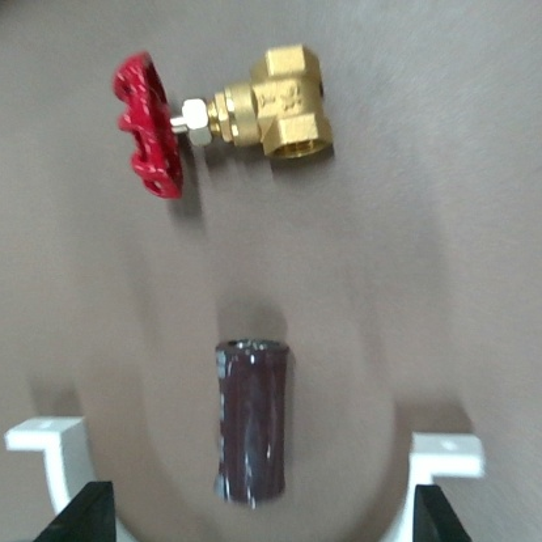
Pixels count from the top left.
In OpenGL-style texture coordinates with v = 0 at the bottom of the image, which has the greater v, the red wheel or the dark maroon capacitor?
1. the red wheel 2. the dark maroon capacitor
1

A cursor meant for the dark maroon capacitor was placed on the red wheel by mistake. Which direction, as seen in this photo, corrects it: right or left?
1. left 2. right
2

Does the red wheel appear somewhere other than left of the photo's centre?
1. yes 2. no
2

